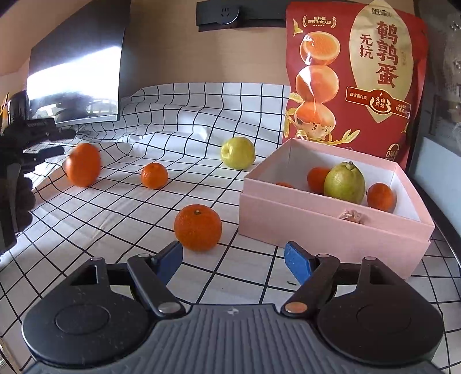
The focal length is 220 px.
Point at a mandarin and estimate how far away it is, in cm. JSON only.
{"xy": [82, 165], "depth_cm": 29.5}
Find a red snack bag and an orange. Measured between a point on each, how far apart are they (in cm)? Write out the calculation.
Red snack bag: at (356, 60), depth ≈ 25.4 cm
Orange: at (197, 223), depth ≈ 19.1 cm
Gap in the image plane ≈ 33.4 cm
Depth gap = 25.4 − 19.1 = 6.3 cm
Straight-line distance = √(gap in the image plane² + depth gap²) = √(33.4² + 6.3²) = 34.0 cm
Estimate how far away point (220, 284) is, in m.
0.17
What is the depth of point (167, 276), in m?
0.10
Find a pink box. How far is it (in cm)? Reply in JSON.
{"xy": [276, 215], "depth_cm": 19.7}
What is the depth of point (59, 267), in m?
0.16
